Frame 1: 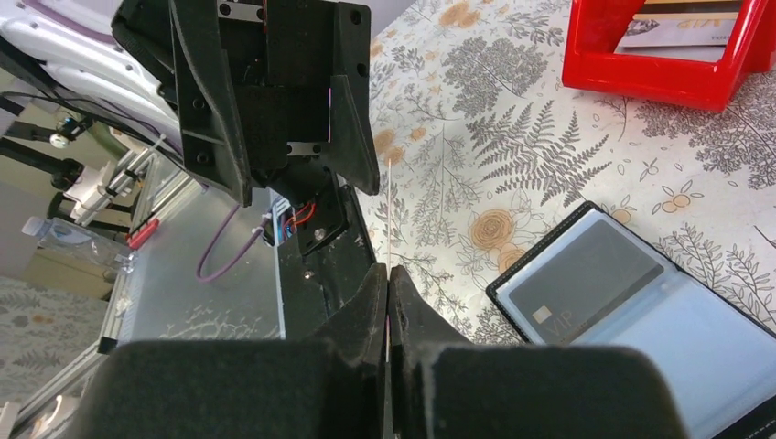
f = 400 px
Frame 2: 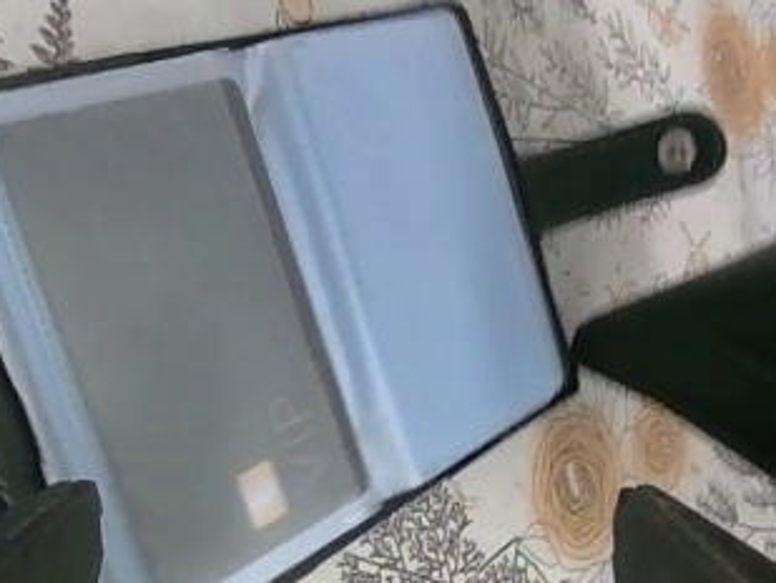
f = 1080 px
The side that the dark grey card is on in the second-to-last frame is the right.
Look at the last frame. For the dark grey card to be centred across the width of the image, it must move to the right.
